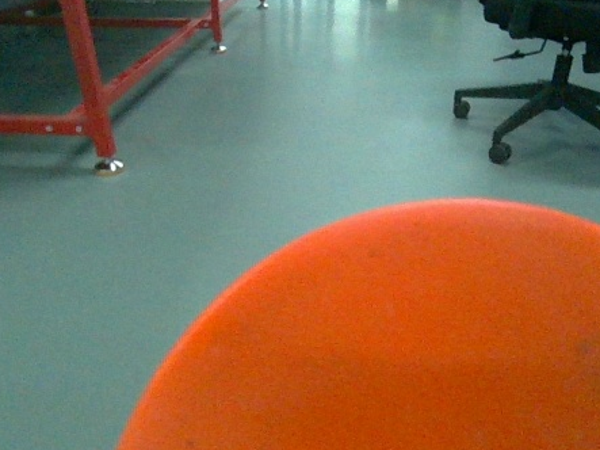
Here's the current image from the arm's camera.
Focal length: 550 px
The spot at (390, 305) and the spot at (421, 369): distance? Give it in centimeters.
1.3 centimeters
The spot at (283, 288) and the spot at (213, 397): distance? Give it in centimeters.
2.3 centimeters
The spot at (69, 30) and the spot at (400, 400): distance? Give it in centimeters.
140.5 centimeters
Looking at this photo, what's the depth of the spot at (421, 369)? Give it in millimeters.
96 millimeters
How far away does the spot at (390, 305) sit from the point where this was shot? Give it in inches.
4.0 inches
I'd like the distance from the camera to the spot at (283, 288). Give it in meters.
0.102 meters
